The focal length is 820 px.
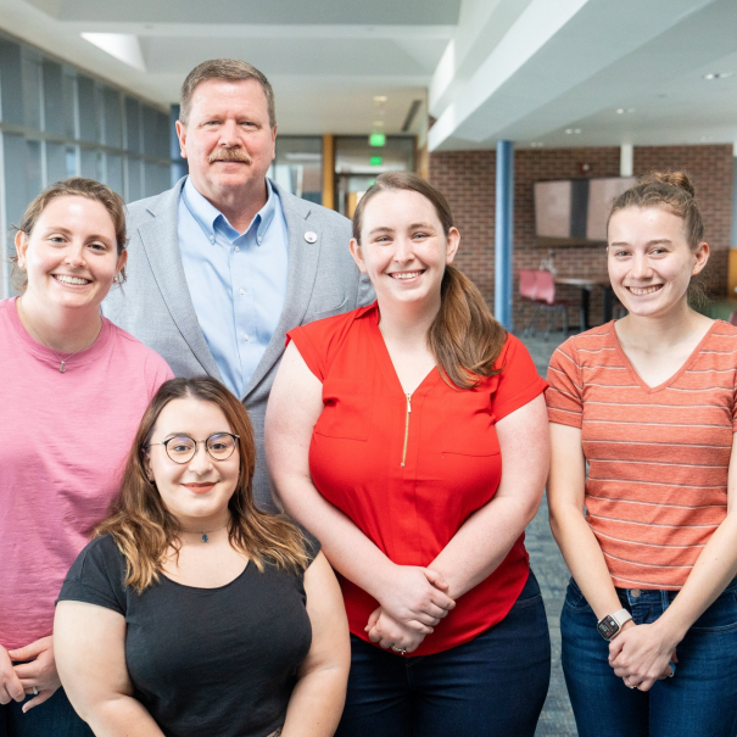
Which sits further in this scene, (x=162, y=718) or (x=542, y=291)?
(x=542, y=291)

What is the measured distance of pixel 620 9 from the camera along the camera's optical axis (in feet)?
14.0

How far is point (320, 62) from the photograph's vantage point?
390 inches

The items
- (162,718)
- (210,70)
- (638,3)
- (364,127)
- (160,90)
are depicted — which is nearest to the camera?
(162,718)

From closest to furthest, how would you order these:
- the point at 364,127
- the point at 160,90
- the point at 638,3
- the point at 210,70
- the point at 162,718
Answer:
the point at 162,718 < the point at 210,70 < the point at 638,3 < the point at 160,90 < the point at 364,127

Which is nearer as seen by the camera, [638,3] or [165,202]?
[165,202]

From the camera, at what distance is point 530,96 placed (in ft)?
23.8

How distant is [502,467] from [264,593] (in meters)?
0.51

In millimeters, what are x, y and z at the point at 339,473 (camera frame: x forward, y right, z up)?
(1541, -55, -197)

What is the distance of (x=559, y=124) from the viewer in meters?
9.41

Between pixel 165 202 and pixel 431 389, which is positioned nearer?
pixel 431 389

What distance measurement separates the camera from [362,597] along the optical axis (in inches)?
62.8

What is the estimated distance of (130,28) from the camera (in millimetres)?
8140

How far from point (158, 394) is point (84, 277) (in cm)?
25

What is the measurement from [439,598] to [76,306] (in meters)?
0.84

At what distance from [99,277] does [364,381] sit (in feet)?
1.76

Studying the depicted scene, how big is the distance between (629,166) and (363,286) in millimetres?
12832

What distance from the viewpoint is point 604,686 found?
156 cm

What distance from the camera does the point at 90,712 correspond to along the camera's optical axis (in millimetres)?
1330

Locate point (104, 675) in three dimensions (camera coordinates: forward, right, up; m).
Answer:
(1.33, -0.43, -0.50)

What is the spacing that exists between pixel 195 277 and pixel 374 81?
9237mm

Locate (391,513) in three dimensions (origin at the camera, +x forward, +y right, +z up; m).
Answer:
(1.54, 0.04, -0.27)

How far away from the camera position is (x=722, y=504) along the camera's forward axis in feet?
5.02
